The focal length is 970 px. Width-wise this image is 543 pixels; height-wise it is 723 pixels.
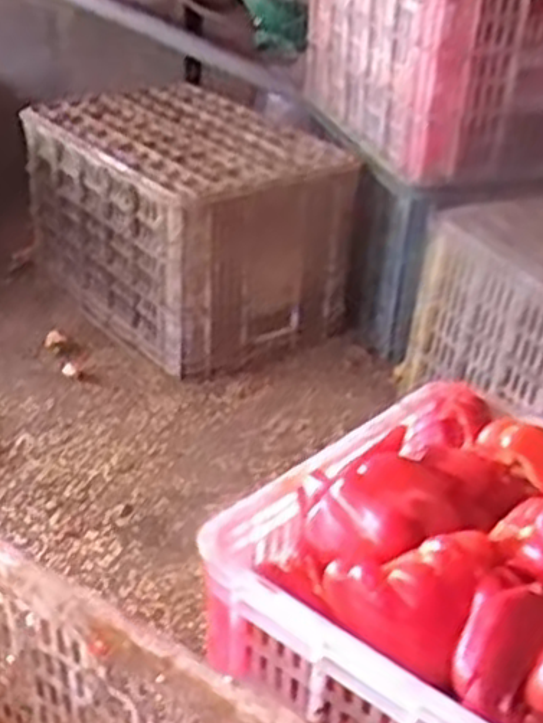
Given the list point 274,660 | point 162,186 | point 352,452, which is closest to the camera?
point 274,660

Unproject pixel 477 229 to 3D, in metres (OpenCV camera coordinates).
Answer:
(0.258, -0.161, 1.299)

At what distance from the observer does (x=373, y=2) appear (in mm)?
1539

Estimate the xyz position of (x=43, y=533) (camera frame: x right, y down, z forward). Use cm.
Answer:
(-27.8, 20.9, 115.3)

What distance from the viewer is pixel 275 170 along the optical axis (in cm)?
148.5

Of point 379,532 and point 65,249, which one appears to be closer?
point 379,532

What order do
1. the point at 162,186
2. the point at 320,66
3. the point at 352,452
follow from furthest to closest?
the point at 320,66 > the point at 162,186 > the point at 352,452

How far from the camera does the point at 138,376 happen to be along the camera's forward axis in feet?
4.874

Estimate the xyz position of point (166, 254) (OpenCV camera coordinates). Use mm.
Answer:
(-151, -150, 1414)

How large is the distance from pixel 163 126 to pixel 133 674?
1114 millimetres

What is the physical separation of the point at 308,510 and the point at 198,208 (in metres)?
0.697

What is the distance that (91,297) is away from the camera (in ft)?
5.373

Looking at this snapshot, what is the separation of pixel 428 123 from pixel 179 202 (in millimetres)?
351

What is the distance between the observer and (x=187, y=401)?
4.649ft

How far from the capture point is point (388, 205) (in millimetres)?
1556

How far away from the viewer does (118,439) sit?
4.337 feet

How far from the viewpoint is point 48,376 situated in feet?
4.805

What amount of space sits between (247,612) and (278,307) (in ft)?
2.873

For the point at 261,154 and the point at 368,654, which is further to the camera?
the point at 261,154

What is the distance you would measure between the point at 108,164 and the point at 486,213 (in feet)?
1.763

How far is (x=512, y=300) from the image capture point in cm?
118.2

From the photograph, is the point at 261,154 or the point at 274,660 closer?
the point at 274,660

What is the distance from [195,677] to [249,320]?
3.092 ft
